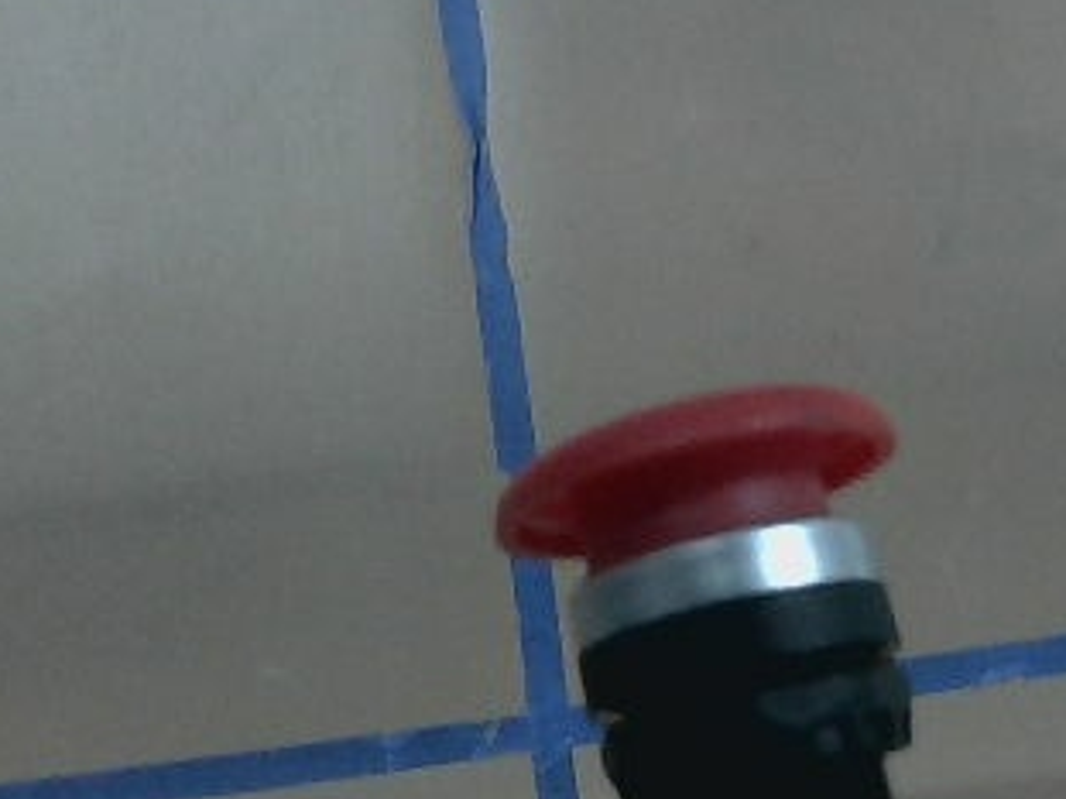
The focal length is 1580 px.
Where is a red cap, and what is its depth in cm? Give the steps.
Pixel: (690, 468)
Opposite edges: (497, 519), (890, 424)
Apparent size = √((890 - 497)² + (519 - 424)²) = 404 px
Real size ≈ 4.2 cm
Depth = focal length × real size / apparent size = 1580 × 4.2 / 404 = 16.4 cm
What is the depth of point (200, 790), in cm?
38.2
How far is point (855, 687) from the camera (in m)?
0.147
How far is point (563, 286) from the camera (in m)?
0.396
